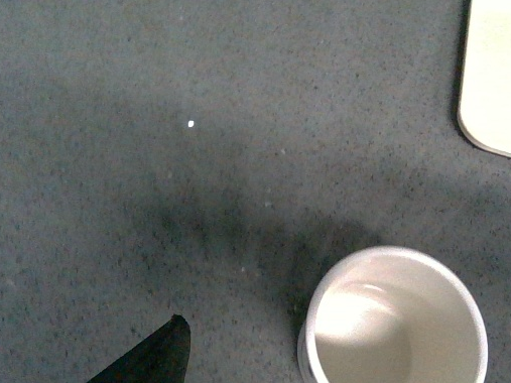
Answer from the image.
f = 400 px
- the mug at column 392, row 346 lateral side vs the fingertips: Right
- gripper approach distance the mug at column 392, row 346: 0.125 meters
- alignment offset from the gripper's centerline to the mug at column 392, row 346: 0.045 meters right / 0.126 meters down
